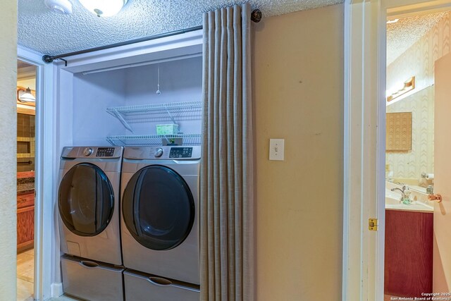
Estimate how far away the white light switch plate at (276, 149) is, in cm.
125.4
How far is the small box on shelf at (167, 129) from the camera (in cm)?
195.6
